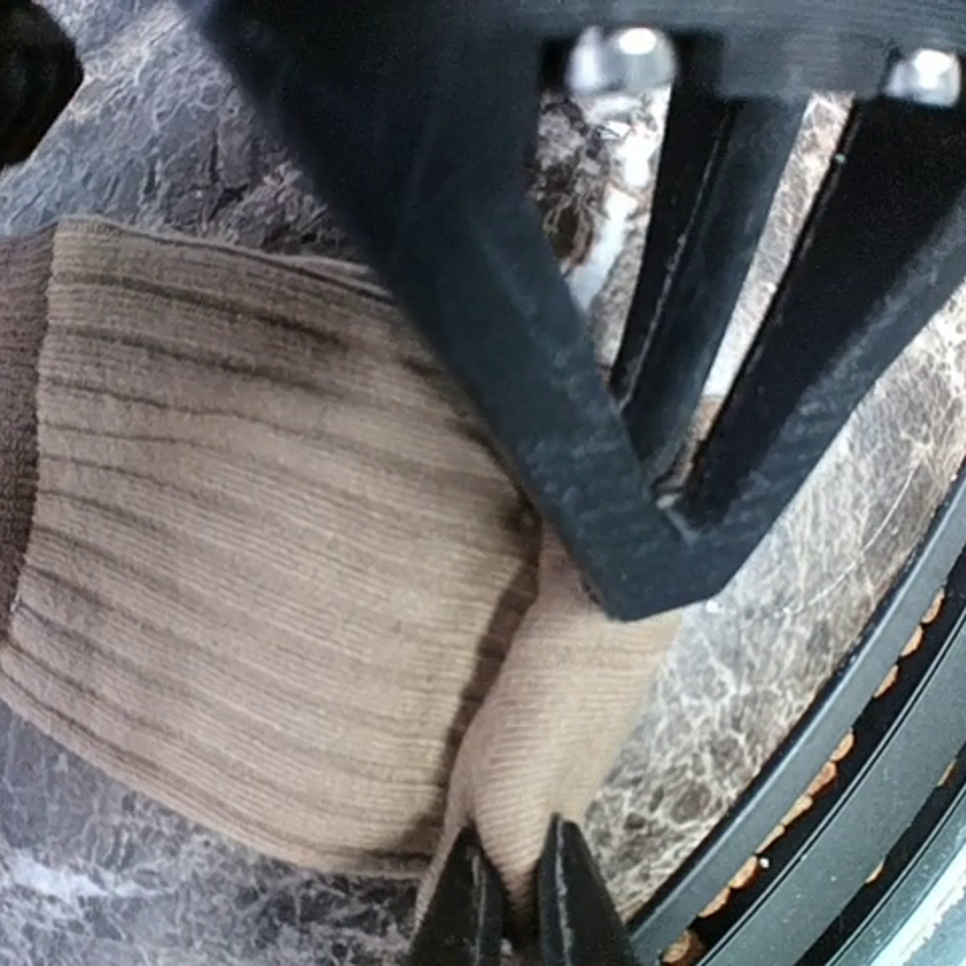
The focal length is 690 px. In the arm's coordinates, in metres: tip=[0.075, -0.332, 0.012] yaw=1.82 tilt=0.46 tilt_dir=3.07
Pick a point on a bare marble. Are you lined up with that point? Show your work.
Bare marble: pixel (19, 856)
Spot straight below the gripper: (507, 814)
Gap right in the picture ≈ -0.087 m
Gap up in the picture ≈ -0.013 m
Picture right, in the arm's axes = (cos(yaw), sin(yaw)) = (cos(1.82), sin(1.82)) = (-0.247, 0.969)
Picture up, in the arm's axes = (-sin(yaw), cos(yaw)) = (-0.969, -0.247)
Move = gap right × picture right + gap up × picture up = -0.087 × (-0.247, 0.969) + (-0.013) × (-0.969, -0.247) = (0.034, -0.081) m
Target = tip + move = (0.075, -0.332) + (0.034, -0.081) = (0.109, -0.413) m
Length of the move = √(0.034² + (-0.081)²) = 0.088 m
Lined up (within 0.02 m)? 0.088 ≥ 0.02, so no
